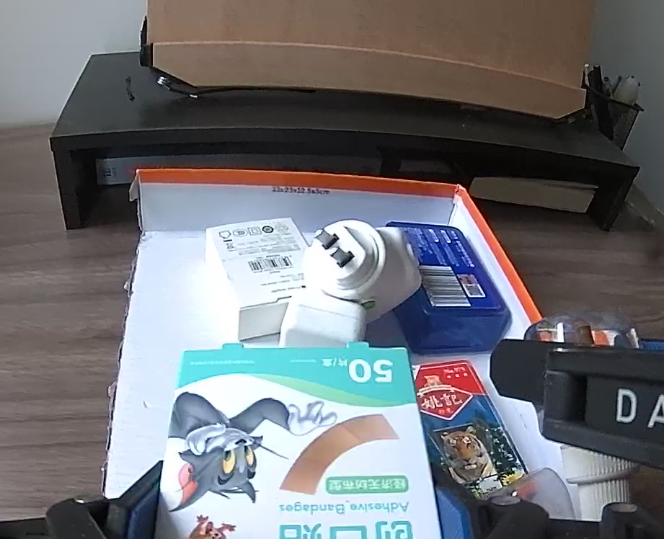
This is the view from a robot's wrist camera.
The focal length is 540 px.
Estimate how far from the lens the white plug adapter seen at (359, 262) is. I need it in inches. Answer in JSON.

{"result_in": 10.3}

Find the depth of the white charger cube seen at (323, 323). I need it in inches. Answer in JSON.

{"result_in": 10.4}

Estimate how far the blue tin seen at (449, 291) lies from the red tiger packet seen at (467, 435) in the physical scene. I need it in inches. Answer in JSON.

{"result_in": 3.6}

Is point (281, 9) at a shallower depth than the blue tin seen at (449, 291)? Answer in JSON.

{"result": false}

